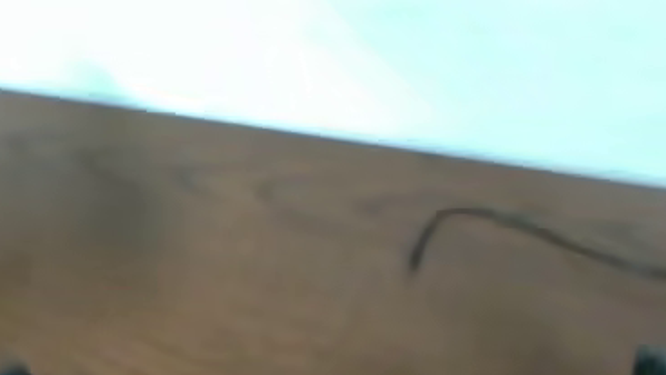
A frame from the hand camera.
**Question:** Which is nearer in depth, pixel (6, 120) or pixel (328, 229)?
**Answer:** pixel (328, 229)

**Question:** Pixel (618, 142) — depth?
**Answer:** around 57.4 centimeters

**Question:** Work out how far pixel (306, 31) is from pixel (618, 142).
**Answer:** around 32.1 centimeters

